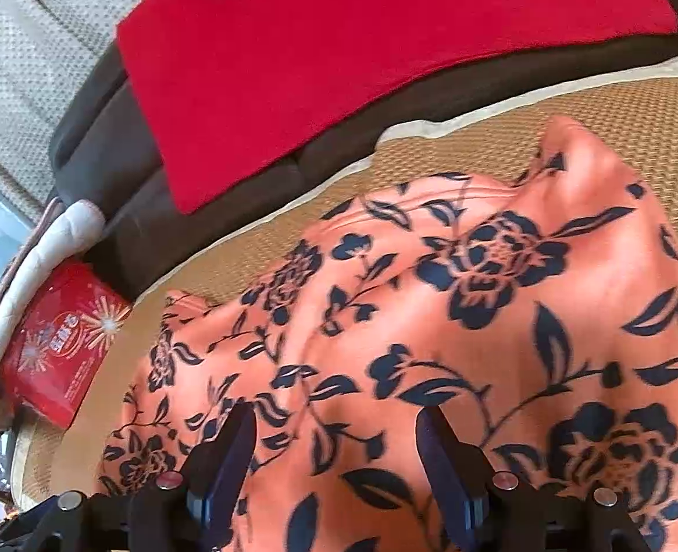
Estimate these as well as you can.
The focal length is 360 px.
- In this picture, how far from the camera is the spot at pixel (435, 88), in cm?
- It's 43.6 cm away.
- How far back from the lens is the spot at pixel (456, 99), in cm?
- The spot at pixel (456, 99) sits about 43.2 cm away.
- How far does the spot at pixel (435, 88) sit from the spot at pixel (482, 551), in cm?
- They're about 50.6 cm apart.
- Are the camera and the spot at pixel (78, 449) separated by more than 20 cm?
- Yes.
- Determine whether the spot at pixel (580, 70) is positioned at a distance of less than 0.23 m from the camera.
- No.
